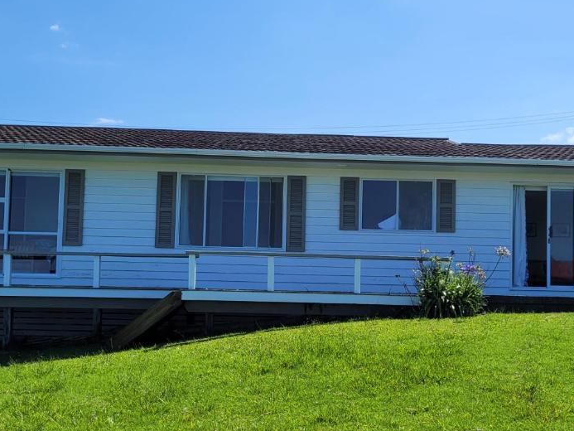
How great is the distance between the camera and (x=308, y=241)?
13562 mm

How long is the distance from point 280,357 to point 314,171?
593cm

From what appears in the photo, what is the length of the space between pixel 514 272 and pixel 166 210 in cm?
694

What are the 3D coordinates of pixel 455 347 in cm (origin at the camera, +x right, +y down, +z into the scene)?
(202, 159, 829)

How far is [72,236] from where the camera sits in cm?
1351

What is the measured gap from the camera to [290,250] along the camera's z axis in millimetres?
13515

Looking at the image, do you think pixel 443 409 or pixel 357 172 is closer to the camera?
pixel 443 409

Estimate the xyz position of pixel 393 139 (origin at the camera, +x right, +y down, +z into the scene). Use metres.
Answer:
(2.41, -1.72, 15.90)

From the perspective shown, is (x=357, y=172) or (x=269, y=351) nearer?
(x=269, y=351)

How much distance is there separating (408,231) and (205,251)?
3.99 meters

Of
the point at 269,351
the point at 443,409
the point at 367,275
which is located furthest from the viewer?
the point at 367,275

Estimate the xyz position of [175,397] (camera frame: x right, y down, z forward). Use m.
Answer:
(-1.17, 1.91, 7.31)

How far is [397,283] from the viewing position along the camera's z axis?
13238 millimetres

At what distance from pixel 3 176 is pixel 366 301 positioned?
24.2 feet

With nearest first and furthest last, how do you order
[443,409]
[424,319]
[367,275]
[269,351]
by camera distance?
[443,409], [269,351], [424,319], [367,275]

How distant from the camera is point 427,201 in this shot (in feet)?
44.9

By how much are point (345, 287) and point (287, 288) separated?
1130mm

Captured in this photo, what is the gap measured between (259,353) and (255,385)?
118 cm

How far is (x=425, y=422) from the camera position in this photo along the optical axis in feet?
20.3

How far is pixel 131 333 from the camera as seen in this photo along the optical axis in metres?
11.5

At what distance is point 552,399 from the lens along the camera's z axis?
648 cm

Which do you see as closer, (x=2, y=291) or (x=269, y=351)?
(x=269, y=351)

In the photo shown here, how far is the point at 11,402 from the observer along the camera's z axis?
302 inches
